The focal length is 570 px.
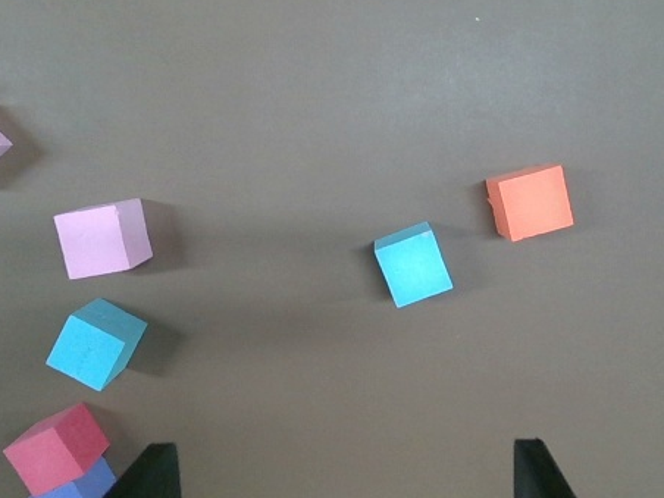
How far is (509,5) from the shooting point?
53.7 centimetres

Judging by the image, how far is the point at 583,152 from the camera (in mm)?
558

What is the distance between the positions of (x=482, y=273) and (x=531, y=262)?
5.3 centimetres

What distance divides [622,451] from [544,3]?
0.49 m

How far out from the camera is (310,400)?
63.1 centimetres

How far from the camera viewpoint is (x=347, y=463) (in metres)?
0.64

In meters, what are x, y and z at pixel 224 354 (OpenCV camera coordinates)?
(-0.115, 0.114, 0.629)

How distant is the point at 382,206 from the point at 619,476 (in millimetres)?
412

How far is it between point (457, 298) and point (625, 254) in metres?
0.18

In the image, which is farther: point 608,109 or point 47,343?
point 47,343

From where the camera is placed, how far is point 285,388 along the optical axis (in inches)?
24.83

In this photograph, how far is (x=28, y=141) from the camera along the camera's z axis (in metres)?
0.60

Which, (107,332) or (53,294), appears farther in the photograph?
(53,294)

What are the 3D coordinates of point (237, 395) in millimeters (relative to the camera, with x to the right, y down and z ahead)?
(-102, 161, 637)

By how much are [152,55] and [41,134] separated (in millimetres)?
140

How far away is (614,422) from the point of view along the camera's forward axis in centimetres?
61.0

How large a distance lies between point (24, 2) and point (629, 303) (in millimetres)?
686

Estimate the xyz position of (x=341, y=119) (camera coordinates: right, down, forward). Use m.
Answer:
(0.010, -0.130, 0.572)

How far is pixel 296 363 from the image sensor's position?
0.62 meters

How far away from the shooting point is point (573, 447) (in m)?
0.62
